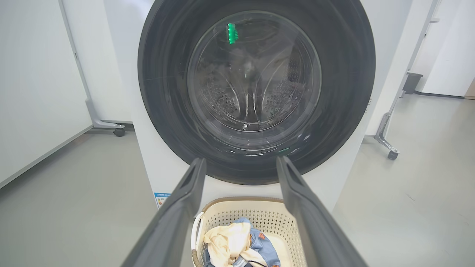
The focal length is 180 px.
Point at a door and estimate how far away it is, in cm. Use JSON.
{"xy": [345, 74], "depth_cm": 35.6}
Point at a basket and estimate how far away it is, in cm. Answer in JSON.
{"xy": [256, 218], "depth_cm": 57.2}
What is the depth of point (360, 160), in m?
1.01
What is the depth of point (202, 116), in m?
0.45
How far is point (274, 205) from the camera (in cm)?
55.0
